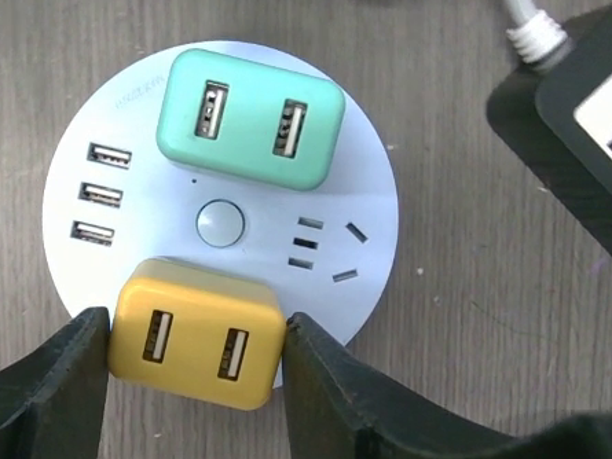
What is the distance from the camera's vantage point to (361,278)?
0.599 feet

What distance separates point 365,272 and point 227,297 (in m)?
0.06

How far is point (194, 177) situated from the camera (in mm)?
170

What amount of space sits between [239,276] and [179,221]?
0.078ft

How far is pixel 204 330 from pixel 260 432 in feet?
0.31

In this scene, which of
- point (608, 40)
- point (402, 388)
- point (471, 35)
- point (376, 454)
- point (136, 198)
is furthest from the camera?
point (471, 35)

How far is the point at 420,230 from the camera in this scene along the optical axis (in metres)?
0.22

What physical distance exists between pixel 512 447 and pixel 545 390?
0.20 meters

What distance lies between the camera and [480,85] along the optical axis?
8.63 inches

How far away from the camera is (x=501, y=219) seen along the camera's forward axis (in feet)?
0.73

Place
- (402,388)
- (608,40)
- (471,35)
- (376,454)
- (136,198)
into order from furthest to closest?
1. (471,35)
2. (608,40)
3. (136,198)
4. (402,388)
5. (376,454)

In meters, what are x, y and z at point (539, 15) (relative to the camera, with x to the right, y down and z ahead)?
(0.071, -0.066, 0.202)

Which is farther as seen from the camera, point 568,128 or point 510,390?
point 510,390

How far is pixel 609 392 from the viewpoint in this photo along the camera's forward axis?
23.4 centimetres

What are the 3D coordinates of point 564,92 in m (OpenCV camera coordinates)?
(0.074, -0.040, 0.190)

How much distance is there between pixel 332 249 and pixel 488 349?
8.2 cm

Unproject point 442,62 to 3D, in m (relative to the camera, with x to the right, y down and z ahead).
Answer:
(0.045, -0.057, 0.216)

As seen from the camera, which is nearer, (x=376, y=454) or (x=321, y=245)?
(x=376, y=454)

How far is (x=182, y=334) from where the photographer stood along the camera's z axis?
133 mm

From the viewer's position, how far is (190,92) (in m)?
0.13

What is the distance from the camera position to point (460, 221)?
0.724 feet

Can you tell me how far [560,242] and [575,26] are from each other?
0.07 m

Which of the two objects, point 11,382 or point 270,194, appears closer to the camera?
point 11,382
